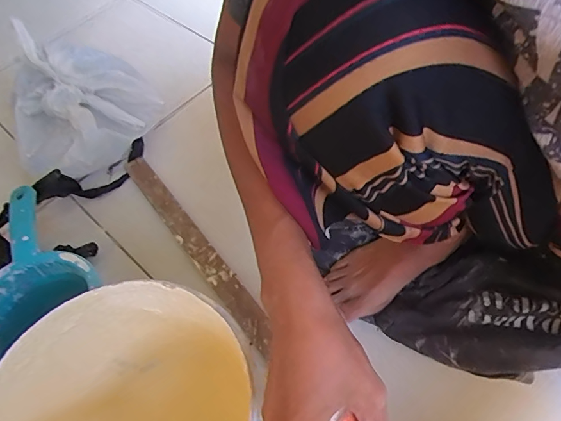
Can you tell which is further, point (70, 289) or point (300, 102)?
point (70, 289)

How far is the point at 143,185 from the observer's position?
651mm

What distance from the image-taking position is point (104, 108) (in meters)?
0.672

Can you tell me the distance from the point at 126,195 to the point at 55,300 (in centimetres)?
20.0

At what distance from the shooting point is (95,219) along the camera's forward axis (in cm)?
64.6

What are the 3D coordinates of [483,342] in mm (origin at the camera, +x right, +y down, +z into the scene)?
(231, 150, 468)

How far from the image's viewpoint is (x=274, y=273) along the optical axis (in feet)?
0.909

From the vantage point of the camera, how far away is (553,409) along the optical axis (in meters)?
0.442

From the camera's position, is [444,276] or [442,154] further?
[444,276]

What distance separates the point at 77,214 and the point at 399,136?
58.3 centimetres

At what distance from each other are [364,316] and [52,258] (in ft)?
1.207

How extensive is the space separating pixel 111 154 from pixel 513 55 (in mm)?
608

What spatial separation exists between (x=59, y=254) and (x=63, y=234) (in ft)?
0.665

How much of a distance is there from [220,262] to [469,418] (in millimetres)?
350

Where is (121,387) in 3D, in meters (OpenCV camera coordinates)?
(-0.174, 0.194, 0.459)

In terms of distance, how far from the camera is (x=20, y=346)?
0.335m

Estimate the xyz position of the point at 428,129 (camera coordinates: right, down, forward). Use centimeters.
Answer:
(7.2, -3.9, 20.2)

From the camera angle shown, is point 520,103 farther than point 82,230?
No

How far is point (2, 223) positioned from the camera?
614mm

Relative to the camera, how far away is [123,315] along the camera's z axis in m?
0.394

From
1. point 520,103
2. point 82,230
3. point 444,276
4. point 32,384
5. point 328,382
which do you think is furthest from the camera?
point 82,230

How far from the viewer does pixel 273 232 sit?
284mm

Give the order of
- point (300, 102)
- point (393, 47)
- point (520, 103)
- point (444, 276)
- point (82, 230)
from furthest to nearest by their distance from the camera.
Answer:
point (82, 230), point (444, 276), point (520, 103), point (300, 102), point (393, 47)
